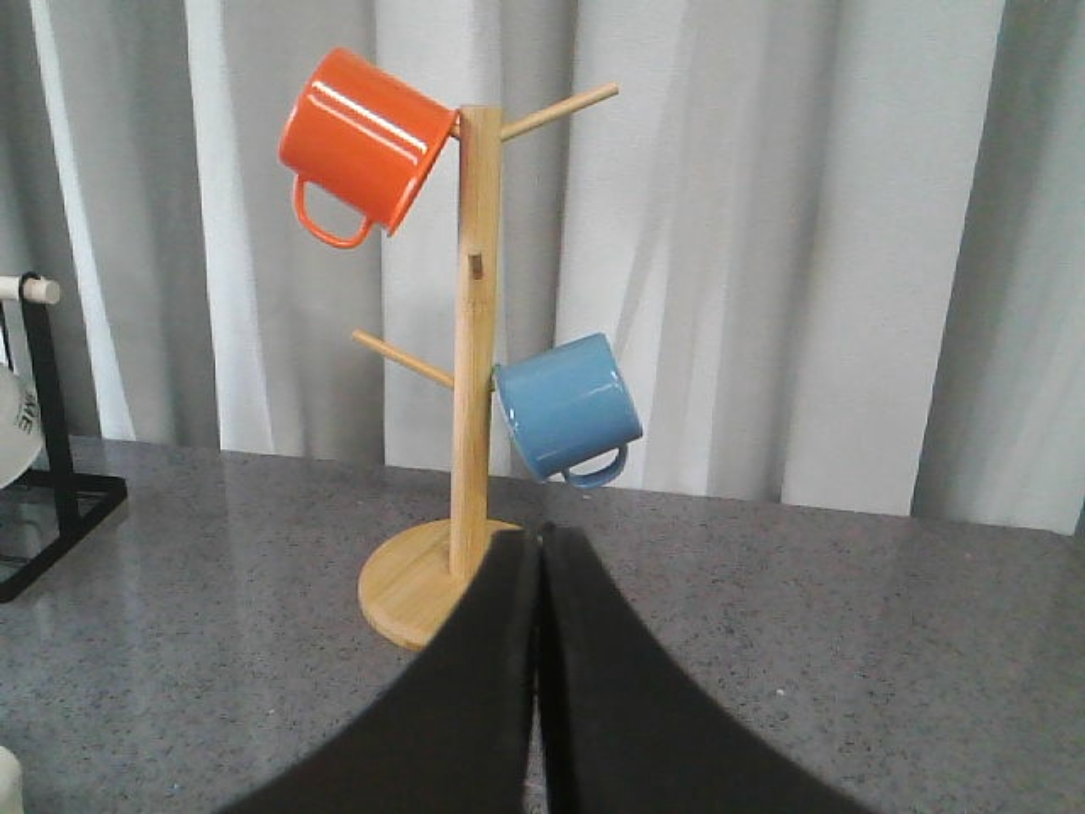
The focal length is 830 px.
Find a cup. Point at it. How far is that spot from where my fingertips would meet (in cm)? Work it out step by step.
Where the fingertips would meet: pixel (558, 616), depth ≈ 11.7 cm
Cup: pixel (567, 406), depth ≈ 45.4 cm
Forward = object depth - fingertip depth = 45.4 - 11.7 = 33.7 cm
Right of the fingertips ≈ 1.3 cm
Down from the fingertips ≈ -2.2 cm
Total distance = √(forward² + right² + down²) = √(33.7² + 1.3² + (-2.2)²) = 33.8 cm
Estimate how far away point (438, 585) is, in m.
0.512
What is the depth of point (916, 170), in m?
0.539
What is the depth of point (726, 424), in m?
0.644
